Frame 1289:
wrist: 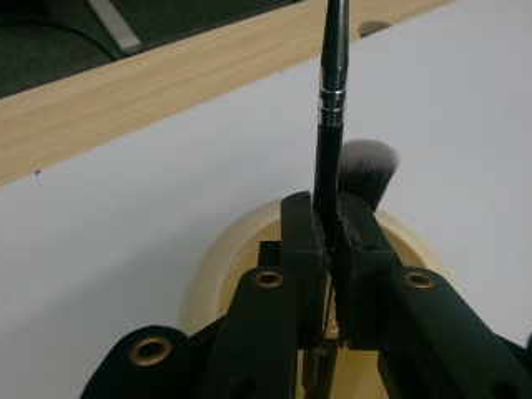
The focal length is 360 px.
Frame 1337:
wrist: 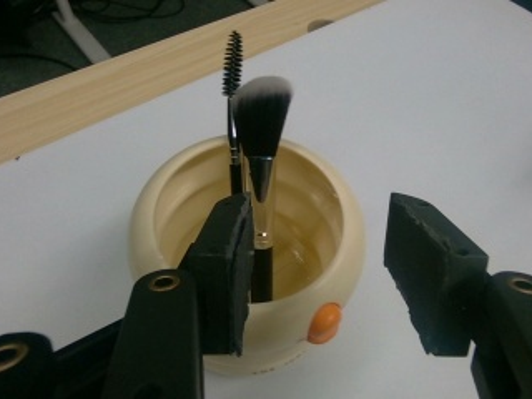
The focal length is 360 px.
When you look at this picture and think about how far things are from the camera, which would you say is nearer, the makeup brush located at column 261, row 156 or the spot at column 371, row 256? The makeup brush located at column 261, row 156 is closer.
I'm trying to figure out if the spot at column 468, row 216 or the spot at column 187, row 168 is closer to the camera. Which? The spot at column 187, row 168.
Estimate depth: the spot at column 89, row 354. The camera is 65 millimetres from the spot at column 89, row 354.
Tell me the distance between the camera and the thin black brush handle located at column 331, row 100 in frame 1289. The camera is 85 millimetres from the thin black brush handle located at column 331, row 100 in frame 1289.
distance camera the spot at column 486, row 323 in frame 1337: 67 millimetres.
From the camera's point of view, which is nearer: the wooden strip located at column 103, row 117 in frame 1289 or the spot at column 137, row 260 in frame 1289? It's the spot at column 137, row 260 in frame 1289.
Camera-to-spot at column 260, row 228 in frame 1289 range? About 124 millimetres.
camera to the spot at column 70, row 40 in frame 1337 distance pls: 1360 millimetres.
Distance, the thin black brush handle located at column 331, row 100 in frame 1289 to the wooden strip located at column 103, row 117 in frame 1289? Close to 262 millimetres.
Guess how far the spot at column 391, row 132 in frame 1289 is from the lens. Looks like 288 millimetres.
